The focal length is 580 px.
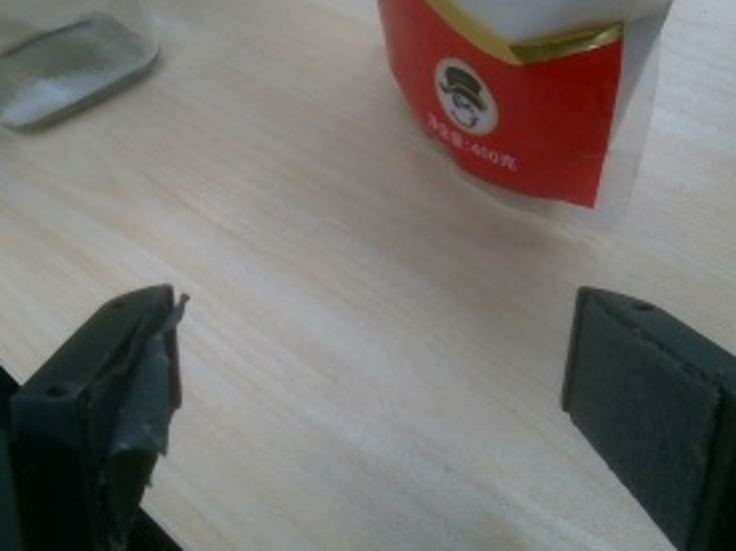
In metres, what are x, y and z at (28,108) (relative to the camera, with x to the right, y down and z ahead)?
(-0.127, -0.062, 0.206)

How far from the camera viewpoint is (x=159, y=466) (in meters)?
0.142

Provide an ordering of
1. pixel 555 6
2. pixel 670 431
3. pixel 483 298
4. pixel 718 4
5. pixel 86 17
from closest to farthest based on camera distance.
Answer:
pixel 670 431 < pixel 555 6 < pixel 483 298 < pixel 86 17 < pixel 718 4

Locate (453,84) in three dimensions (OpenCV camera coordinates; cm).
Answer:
(2.2, -5.1, 15.8)

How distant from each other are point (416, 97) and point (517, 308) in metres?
0.071

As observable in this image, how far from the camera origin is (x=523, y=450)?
14.6cm

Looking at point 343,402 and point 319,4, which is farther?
point 319,4

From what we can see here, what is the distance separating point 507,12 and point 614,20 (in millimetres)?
22

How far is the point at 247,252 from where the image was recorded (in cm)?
18.1

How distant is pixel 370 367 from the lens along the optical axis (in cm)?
15.9

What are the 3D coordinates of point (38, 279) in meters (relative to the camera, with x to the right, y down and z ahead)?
(-0.106, 0.001, 0.178)

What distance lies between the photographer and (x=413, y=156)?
204 mm

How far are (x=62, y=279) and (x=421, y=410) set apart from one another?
0.119 m

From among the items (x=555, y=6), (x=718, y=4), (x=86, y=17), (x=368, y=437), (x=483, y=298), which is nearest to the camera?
(x=555, y=6)

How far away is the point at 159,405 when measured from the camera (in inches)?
3.07

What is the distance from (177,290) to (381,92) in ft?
0.360

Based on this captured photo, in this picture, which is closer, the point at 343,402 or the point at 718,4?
the point at 343,402

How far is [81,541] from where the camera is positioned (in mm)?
62

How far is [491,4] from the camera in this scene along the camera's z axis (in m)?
0.131

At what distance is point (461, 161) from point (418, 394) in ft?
0.241

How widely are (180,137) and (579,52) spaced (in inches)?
5.54

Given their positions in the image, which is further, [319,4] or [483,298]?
[319,4]

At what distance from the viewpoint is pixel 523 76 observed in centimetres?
14.0
